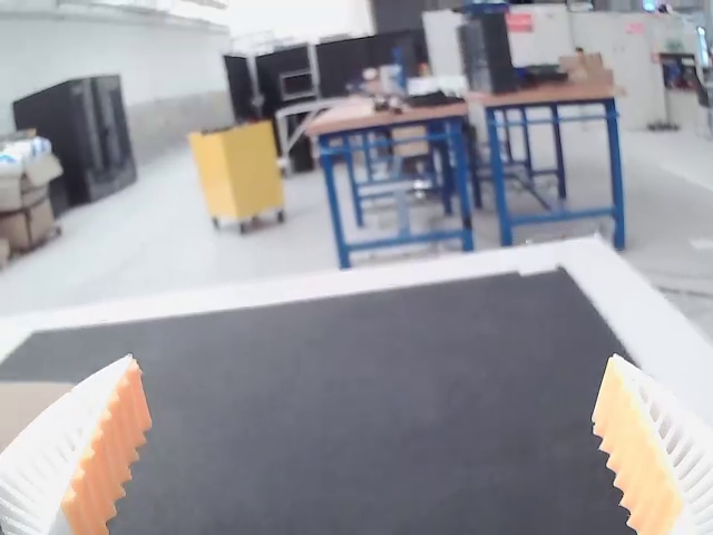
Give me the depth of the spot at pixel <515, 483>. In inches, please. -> 20
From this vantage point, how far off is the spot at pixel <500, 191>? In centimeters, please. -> 323
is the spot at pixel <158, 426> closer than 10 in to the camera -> No
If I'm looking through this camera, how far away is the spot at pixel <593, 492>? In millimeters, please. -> 465
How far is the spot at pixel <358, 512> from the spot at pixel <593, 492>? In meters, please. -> 0.21
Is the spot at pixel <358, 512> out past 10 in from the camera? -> Yes
